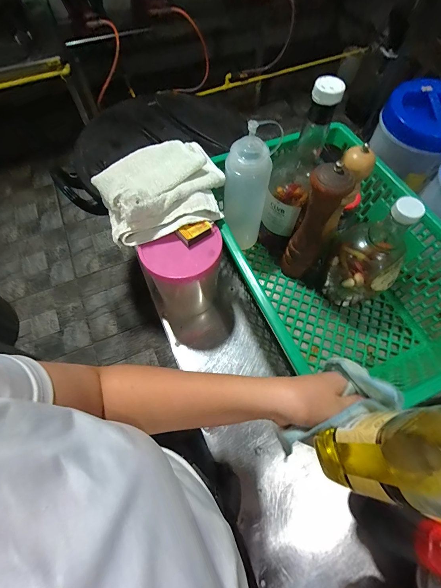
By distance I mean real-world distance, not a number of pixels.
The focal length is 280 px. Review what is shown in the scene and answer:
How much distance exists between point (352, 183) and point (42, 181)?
82.00 inches

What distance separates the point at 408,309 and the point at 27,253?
1866mm

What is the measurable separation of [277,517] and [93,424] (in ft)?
1.250

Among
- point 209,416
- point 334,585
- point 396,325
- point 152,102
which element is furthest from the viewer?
point 152,102

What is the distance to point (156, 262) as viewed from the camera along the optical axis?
0.435 metres

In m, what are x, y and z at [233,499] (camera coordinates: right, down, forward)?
(0.016, 0.260, 0.354)

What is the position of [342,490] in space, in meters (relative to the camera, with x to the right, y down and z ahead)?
(0.195, 0.314, 0.450)

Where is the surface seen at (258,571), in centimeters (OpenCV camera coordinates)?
(5.5, 40.1, 40.3)

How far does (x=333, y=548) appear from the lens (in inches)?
16.38

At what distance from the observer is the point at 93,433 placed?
0.665ft

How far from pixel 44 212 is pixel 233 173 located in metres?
1.879

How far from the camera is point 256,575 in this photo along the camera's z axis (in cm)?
40.1

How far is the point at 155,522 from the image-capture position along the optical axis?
0.599ft

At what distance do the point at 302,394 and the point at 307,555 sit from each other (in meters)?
0.316

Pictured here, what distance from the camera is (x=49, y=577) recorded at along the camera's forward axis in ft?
0.430

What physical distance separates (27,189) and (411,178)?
2.126 metres

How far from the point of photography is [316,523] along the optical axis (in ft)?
1.415

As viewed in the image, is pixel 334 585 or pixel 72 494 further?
pixel 334 585

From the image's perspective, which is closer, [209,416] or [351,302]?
[209,416]

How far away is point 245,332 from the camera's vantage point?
1.883ft

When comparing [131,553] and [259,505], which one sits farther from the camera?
[259,505]

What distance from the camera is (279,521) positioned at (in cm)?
43.2

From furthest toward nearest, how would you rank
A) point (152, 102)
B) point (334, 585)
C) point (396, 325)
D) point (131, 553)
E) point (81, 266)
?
point (81, 266), point (152, 102), point (396, 325), point (334, 585), point (131, 553)
